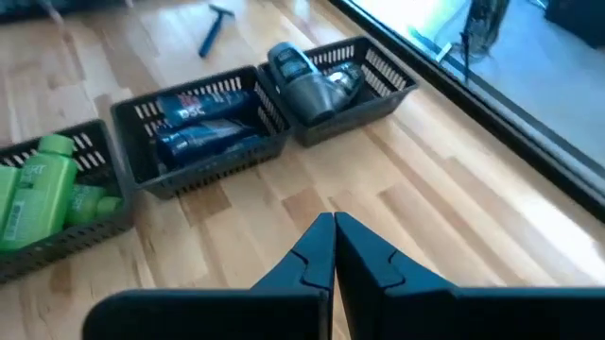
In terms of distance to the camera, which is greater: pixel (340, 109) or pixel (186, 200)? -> pixel (340, 109)
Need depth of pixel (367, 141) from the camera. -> approx. 14.2 inches
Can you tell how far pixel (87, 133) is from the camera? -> approx. 11.4 inches
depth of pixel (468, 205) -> approx. 12.5 inches
